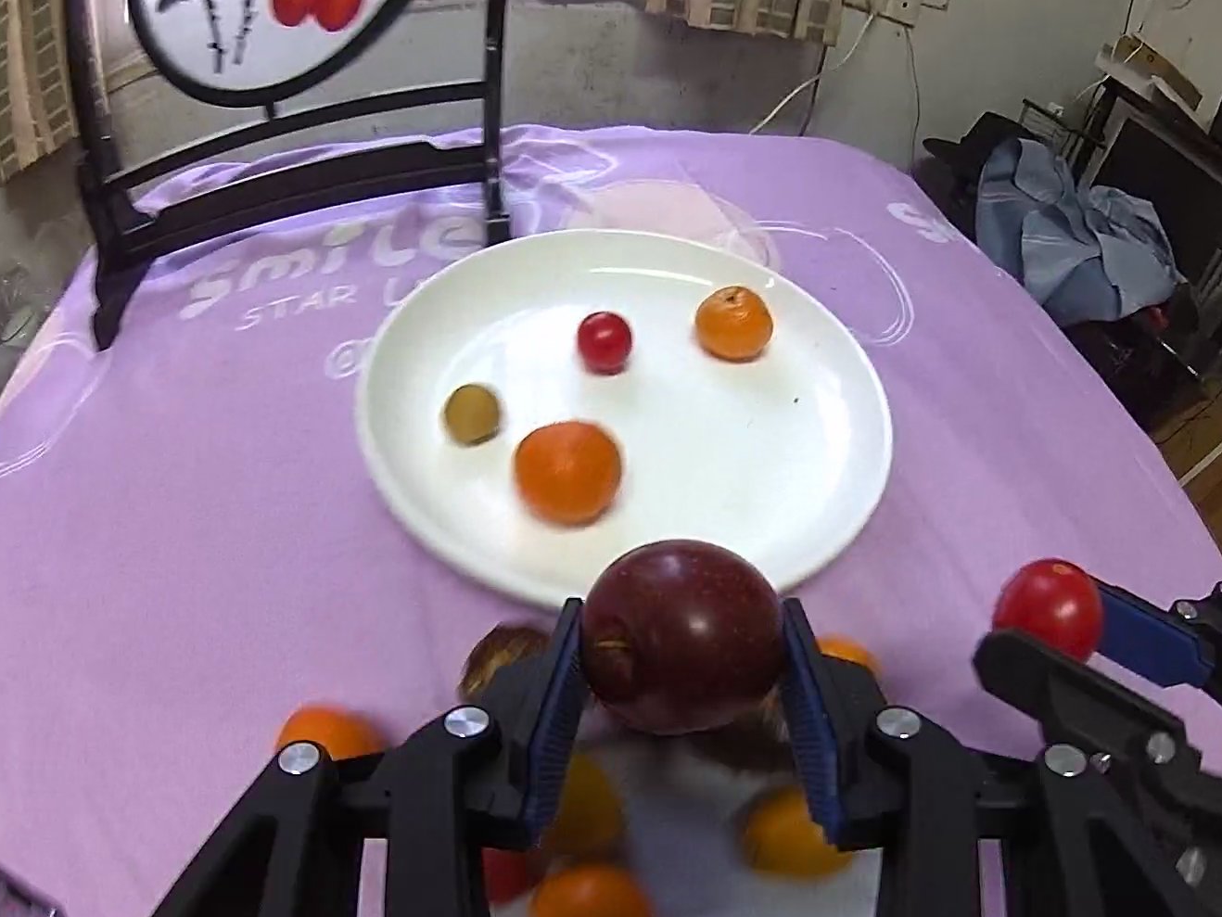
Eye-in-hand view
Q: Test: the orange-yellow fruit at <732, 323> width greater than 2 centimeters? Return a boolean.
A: true
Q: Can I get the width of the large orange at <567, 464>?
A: 4.2 centimeters
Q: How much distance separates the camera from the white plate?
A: 27.8 centimeters
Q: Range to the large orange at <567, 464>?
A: 21.1 centimeters
